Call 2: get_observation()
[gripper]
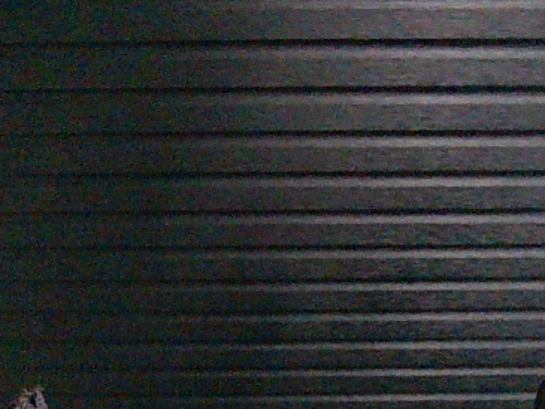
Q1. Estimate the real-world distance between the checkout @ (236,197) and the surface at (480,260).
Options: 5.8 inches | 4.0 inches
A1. 5.8 inches

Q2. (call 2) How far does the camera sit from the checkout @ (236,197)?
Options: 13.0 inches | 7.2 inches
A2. 13.0 inches

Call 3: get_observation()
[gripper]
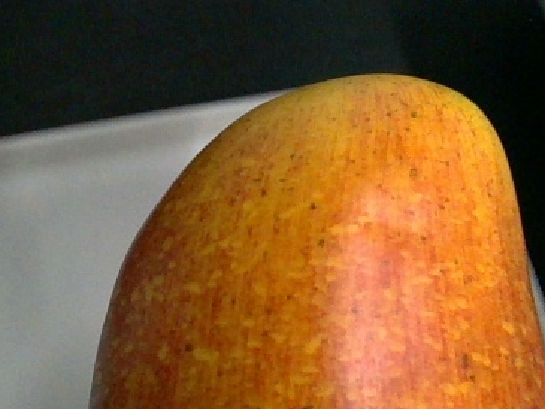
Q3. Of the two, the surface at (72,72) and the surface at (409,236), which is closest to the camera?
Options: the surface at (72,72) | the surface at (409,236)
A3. the surface at (409,236)

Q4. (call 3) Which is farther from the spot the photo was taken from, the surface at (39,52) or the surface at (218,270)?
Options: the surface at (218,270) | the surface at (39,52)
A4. the surface at (39,52)

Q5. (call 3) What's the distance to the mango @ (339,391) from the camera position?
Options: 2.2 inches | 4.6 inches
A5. 2.2 inches

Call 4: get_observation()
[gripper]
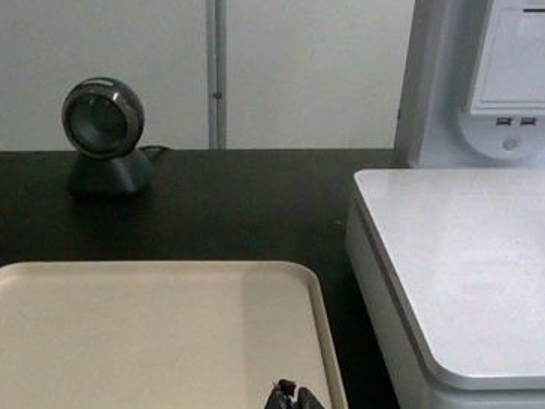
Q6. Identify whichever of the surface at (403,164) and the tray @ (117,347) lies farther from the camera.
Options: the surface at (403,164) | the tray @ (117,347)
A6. the surface at (403,164)

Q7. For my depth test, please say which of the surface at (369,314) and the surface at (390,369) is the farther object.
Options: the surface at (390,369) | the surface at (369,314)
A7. the surface at (369,314)

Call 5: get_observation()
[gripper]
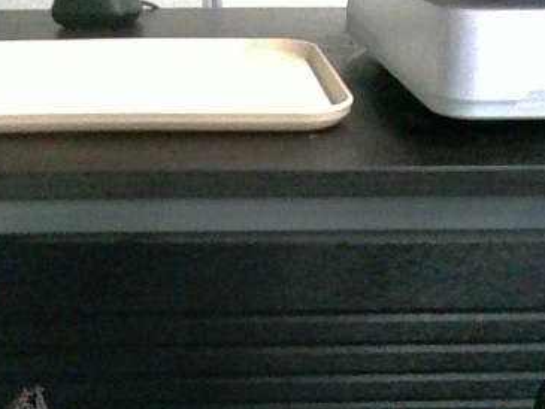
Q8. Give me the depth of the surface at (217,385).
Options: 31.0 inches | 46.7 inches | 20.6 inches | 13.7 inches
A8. 13.7 inches

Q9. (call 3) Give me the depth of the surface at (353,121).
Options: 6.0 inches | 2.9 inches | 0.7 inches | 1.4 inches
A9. 2.9 inches

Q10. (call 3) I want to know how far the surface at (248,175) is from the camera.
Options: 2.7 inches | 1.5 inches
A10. 2.7 inches

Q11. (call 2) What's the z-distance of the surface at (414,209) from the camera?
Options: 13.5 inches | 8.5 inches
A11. 13.5 inches

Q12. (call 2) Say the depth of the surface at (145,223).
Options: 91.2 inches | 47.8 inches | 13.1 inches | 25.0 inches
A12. 13.1 inches

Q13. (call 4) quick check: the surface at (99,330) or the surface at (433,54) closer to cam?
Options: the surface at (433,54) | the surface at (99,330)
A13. the surface at (99,330)

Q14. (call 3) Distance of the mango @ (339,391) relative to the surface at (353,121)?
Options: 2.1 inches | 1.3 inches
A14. 1.3 inches

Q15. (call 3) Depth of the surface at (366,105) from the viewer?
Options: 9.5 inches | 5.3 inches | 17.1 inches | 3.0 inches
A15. 3.0 inches

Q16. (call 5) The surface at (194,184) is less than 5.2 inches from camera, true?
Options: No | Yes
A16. No

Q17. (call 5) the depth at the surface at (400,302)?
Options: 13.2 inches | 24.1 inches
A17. 13.2 inches

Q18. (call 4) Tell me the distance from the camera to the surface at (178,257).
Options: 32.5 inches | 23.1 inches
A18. 23.1 inches

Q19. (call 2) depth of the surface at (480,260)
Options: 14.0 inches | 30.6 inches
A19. 14.0 inches

